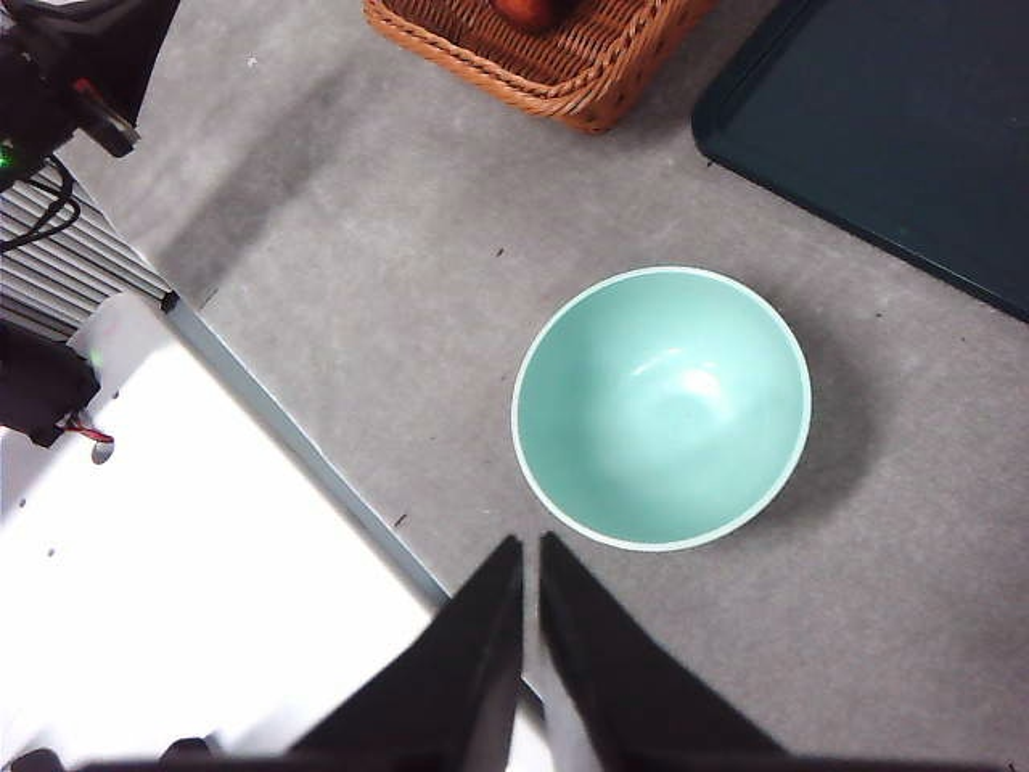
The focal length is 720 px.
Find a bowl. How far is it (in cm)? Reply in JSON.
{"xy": [660, 406], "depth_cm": 34.1}
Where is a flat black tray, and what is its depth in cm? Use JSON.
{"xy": [889, 135], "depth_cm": 34.6}
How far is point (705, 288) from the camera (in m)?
0.307
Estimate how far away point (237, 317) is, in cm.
47.0
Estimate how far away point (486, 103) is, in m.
0.455
